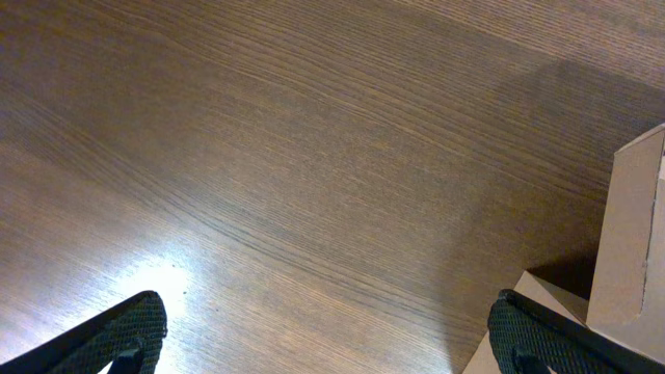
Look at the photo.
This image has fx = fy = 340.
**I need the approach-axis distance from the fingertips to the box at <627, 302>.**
About 7 cm

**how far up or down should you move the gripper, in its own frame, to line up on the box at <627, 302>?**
Down: 7 cm

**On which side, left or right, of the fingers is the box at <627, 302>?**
Right

